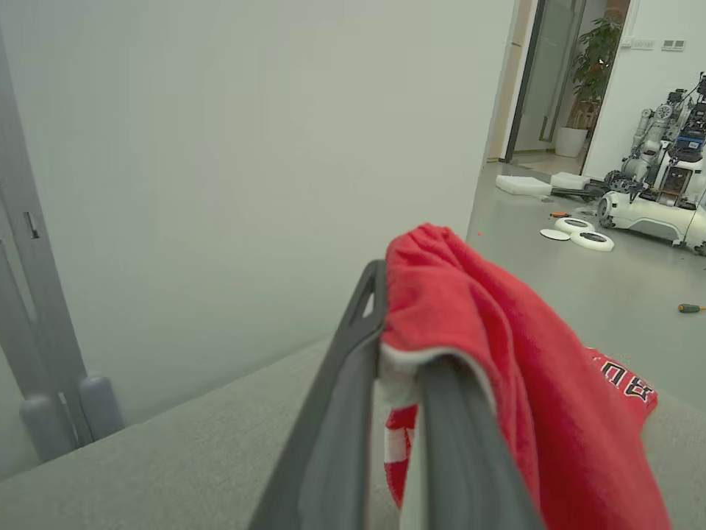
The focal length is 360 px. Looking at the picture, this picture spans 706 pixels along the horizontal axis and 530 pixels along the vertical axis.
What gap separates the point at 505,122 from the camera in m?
3.90

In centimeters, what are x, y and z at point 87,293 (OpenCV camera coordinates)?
(-37.4, 4.0, 52.9)

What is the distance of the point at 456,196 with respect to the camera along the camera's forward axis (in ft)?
3.28

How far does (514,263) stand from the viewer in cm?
171.5

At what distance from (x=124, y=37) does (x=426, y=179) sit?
64.7 centimetres

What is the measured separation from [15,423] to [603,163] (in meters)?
4.26

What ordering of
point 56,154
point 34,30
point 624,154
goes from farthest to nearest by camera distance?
point 624,154
point 56,154
point 34,30

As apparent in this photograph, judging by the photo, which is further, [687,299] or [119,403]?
[687,299]

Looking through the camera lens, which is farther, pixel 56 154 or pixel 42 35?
pixel 56 154

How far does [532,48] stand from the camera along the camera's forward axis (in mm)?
3675

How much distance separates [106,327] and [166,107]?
33.4 centimetres

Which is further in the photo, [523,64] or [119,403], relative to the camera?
[523,64]

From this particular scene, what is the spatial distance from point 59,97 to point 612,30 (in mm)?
5422

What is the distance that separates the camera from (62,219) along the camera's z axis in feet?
1.56

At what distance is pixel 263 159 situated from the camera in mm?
609

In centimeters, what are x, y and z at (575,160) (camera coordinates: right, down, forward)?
(288.8, -135.4, 438.4)

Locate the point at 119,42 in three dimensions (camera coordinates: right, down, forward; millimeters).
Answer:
(-283, -270, 439)

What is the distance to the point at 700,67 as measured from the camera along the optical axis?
2.52 metres

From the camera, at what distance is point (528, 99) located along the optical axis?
158.82 inches

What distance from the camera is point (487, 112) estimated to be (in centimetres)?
92.5

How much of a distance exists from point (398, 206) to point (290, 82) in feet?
1.25

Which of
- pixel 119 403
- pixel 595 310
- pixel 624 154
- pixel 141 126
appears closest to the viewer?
pixel 141 126

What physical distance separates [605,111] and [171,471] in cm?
421.3
